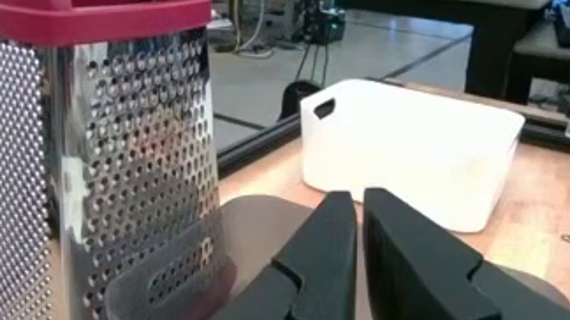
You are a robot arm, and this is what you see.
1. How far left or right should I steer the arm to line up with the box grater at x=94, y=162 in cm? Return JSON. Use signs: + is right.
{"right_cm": -11.0}
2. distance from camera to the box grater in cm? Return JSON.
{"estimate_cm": 27.3}
